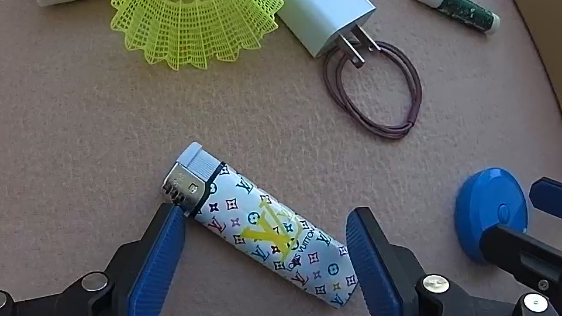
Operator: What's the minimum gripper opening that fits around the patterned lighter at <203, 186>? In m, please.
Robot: 0.022 m.
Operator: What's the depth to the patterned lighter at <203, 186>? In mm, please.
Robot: 121 mm.
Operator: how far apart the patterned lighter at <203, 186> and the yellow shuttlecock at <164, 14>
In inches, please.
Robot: 2.7 in.
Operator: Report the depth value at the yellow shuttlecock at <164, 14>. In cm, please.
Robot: 13.7 cm.
